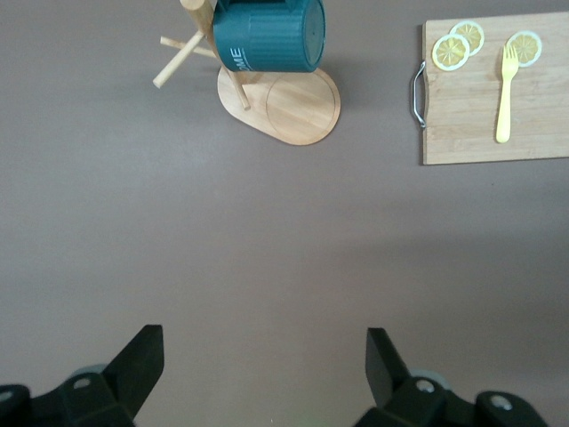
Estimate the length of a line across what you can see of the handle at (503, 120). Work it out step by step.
Actual size ≈ 10.2 cm
Edges: (503, 142), (504, 81)
Size in the image = √((504 - 503)² + (142 - 81)²) = 61 px
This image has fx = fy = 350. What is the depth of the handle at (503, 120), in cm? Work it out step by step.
Distance from the camera = focal length · actual size / size in the image = 350 · 10.2 / 61 = 58.5 cm
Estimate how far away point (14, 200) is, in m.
0.62
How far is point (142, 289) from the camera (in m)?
0.65
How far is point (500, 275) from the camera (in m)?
0.64
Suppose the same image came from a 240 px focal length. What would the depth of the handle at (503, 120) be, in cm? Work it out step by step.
Distance from the camera = focal length · actual size / size in the image = 240 · 10.2 / 61 = 40.1 cm
